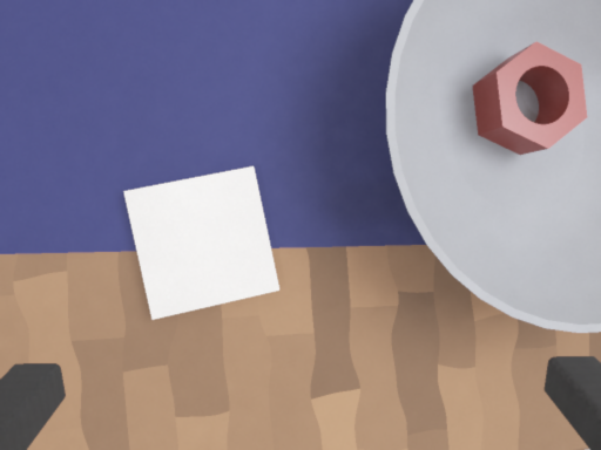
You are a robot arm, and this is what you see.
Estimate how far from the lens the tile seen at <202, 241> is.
Around 204 millimetres.
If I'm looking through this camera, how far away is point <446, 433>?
About 226 millimetres.
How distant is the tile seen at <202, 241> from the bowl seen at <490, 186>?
It's about 130 millimetres.
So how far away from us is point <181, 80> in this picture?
It's roughly 206 millimetres from the lens.
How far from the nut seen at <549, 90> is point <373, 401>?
The distance is about 157 millimetres.
